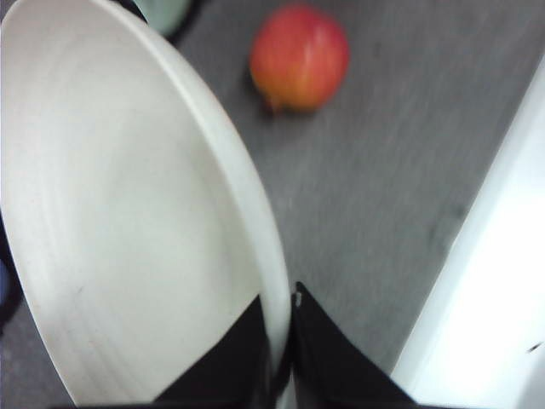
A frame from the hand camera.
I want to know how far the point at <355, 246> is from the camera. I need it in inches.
Around 12.6 in.
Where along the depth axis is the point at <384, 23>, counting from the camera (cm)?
Roughly 35.7 cm.
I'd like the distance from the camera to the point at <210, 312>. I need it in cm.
Roughly 15.5 cm.
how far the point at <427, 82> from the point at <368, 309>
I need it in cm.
approx 20.2 cm
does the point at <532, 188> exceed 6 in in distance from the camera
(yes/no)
yes
